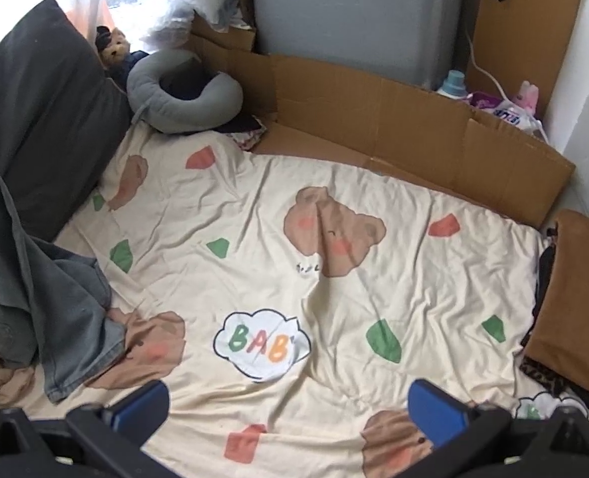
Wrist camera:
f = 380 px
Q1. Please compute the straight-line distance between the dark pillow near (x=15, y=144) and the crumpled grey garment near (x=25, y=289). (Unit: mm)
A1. Looks like 335 mm.

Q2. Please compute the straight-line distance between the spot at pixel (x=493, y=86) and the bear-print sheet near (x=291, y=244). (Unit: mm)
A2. Looks like 623 mm.

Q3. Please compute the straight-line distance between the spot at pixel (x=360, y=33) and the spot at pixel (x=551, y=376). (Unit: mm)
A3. Looks like 775 mm.

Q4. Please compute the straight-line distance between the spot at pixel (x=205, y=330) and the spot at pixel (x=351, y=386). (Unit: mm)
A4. Looks like 256 mm.

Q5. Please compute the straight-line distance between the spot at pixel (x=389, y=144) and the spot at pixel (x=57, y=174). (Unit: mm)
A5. Looks like 769 mm.

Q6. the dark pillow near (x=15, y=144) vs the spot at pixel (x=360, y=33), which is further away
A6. It's the spot at pixel (x=360, y=33).

